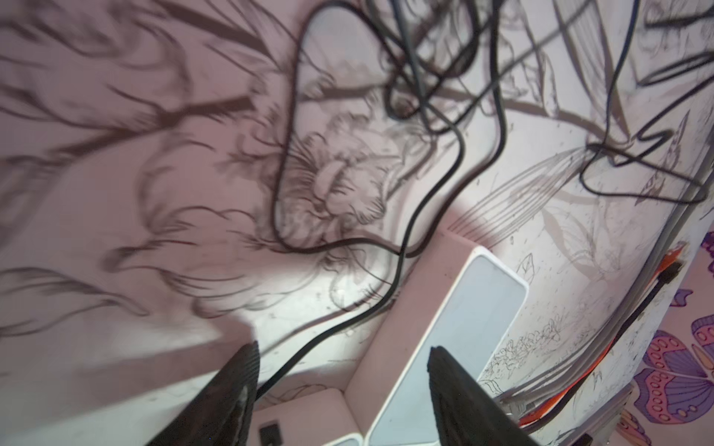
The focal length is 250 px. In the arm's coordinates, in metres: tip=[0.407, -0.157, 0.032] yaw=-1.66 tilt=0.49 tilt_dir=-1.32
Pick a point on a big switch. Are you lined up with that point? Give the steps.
Big switch: pixel (463, 309)
Where the gripper would land: (321, 329)
Error right in the image: about 0.062 m
Error up in the image: about 0.005 m
Image right, in the arm's axes = (cos(yaw), sin(yaw)) = (cos(-1.66), sin(-1.66)) = (-0.089, -0.996)
Image up, in the arm's axes = (-sin(yaw), cos(yaw)) = (0.996, -0.089)
Move = error right * image right + error up * image up = 0.062 * (-0.089, -0.996) + 0.005 * (0.996, -0.089) = (-0.001, -0.062) m
Target = tip + move = (0.407, -0.157) + (-0.001, -0.062) = (0.406, -0.219) m
Length of the move = sqrt((-0.001)^2 + (-0.062)^2) = 0.062 m
Lined up (within 0.02 m)? 0.062 >= 0.02, so no
